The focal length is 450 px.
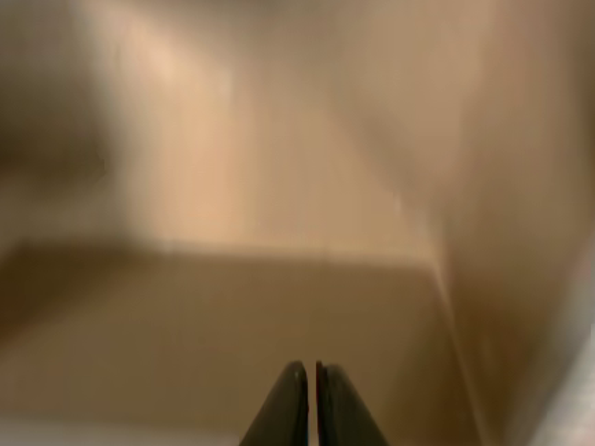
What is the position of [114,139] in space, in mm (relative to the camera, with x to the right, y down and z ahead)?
(-70, -32, 175)

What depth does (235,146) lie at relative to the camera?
17.3cm

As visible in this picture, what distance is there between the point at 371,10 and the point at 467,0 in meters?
0.031

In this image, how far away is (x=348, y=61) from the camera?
153 millimetres

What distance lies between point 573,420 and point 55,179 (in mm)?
299

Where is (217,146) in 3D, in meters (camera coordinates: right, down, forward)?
(-0.030, -0.030, 0.173)

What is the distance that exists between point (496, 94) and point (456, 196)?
0.140 ft

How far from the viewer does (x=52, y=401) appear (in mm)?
142

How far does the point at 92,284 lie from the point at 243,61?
0.104 meters

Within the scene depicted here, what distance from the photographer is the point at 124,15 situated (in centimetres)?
15.0

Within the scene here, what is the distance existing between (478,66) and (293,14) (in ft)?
0.216

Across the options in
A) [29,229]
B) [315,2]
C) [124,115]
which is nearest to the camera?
[315,2]

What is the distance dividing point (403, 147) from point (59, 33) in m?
0.127

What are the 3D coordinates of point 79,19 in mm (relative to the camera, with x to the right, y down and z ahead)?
(-73, -68, 152)

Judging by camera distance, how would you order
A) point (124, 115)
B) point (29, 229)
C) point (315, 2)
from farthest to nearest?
1. point (29, 229)
2. point (124, 115)
3. point (315, 2)

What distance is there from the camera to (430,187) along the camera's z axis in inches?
6.93

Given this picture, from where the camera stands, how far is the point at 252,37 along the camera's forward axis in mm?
151

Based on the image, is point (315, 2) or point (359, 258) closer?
point (315, 2)

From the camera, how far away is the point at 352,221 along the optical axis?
0.188 m

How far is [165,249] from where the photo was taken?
0.650 feet

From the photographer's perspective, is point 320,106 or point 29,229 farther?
point 29,229

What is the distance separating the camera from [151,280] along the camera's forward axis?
0.185m

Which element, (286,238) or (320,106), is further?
(286,238)
